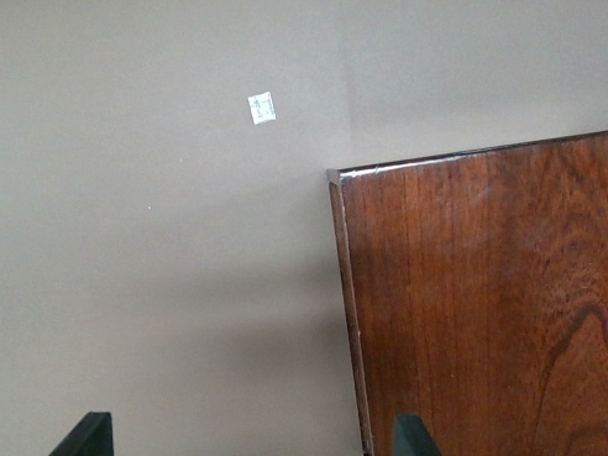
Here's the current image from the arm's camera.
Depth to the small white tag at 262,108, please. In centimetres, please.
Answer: Maybe 52.1 cm.
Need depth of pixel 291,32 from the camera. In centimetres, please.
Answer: Roughly 51.2 cm.
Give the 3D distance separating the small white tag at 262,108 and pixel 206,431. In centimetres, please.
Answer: About 38.7 cm.
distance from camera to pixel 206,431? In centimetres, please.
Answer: I'd estimate 56.5 cm.
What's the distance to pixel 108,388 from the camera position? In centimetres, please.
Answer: Maybe 55.9 cm.
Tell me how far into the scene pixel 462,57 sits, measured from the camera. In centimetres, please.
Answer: It's about 51.5 cm away.
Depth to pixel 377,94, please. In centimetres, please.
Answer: 51.9 cm, roughly.
